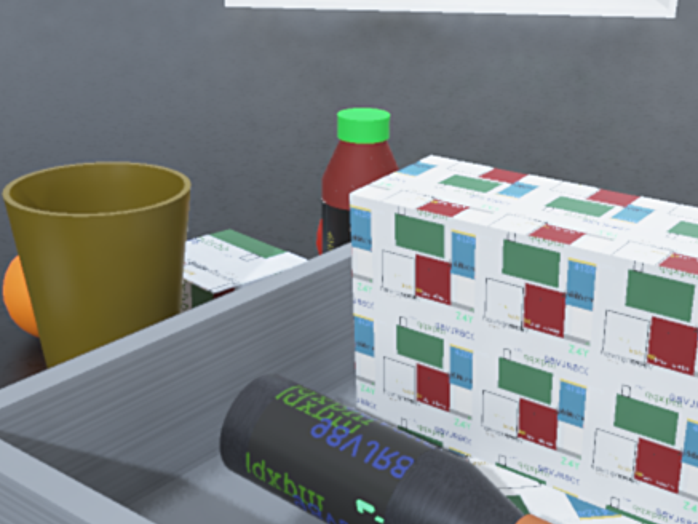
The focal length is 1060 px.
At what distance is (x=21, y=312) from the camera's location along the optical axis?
23.57 inches

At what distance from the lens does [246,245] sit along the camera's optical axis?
69.3cm

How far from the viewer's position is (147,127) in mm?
1111

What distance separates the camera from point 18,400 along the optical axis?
1.309 ft

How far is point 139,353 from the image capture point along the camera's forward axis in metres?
0.444

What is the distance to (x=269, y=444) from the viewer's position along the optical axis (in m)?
0.406

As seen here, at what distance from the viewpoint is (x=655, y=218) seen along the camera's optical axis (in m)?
0.413

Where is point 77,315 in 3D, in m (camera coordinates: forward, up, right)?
(0.510, -0.026, -0.131)

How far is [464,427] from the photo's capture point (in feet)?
1.491

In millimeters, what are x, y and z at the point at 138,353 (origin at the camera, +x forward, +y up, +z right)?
(444, -39, -89)
